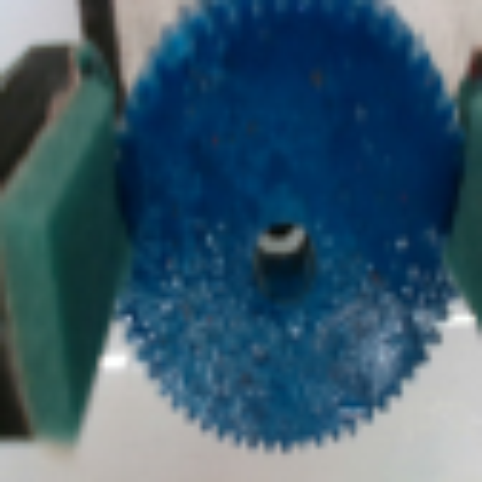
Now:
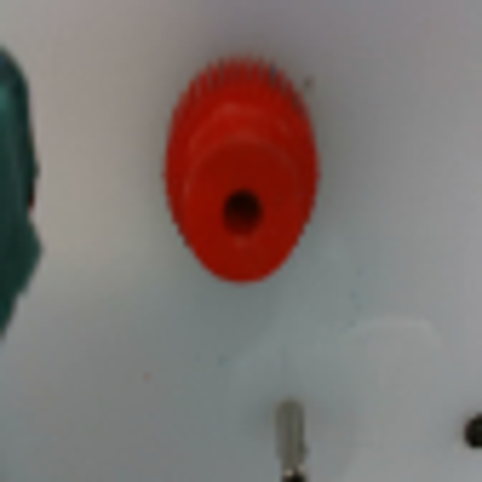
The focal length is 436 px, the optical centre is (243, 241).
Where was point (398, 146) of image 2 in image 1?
out of view
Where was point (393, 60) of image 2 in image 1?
out of view
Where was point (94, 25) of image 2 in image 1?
out of view
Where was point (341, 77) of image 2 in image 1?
out of view
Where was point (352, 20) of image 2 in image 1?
out of view
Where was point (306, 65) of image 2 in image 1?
out of view
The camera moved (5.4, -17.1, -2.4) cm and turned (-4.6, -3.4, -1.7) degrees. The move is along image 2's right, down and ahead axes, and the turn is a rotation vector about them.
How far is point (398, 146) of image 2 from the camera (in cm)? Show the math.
Same point in image 1: out of view, so can't triangulate
Depth ≈ 25.7 cm
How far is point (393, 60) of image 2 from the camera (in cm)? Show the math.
Same point in image 1: out of view, so can't triangulate
Depth ≈ 23.7 cm
